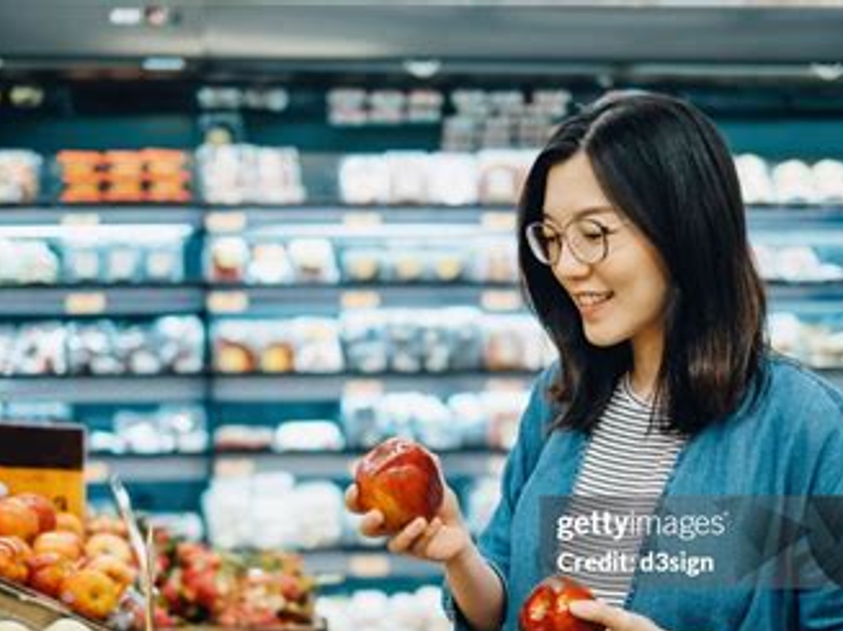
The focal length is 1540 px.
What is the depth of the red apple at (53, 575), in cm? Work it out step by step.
Endpoints: (33, 560), (70, 576)
Physical size ≈ 7.3 cm
Apparent size = √((70 − 33)² + (576 − 560)²) = 40 px
Depth = focal length × physical size / apparent size = 1540 × 7.3 / 40 = 281.1 cm
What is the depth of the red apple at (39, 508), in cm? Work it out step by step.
Endpoints: (27, 493), (49, 530)
Physical size ≈ 8.9 cm
Apparent size = √((49 − 27)² + (530 − 493)²) = 43 px
Depth = focal length × physical size / apparent size = 1540 × 8.9 / 43 = 318.7 cm
